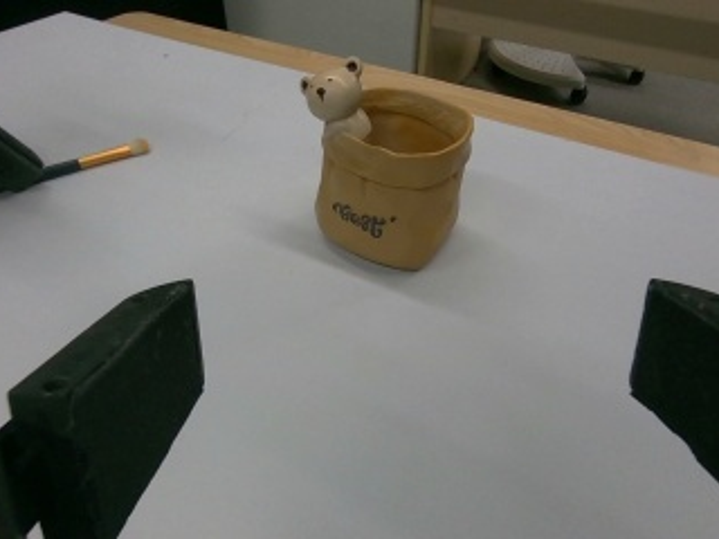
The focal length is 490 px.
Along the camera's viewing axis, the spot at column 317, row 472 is 196 mm out.
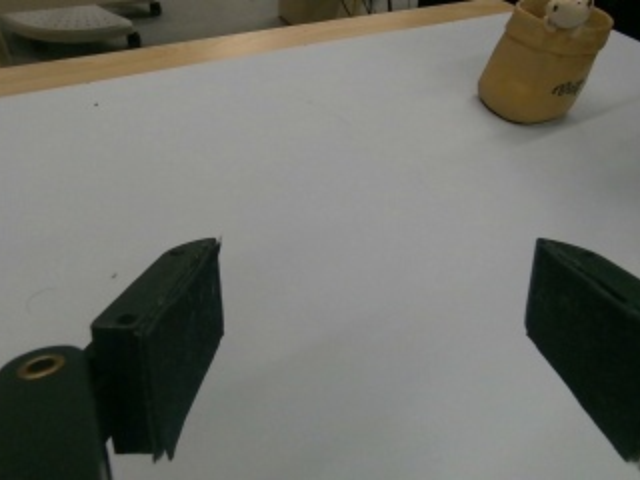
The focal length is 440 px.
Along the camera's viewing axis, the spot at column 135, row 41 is 1671 mm out.
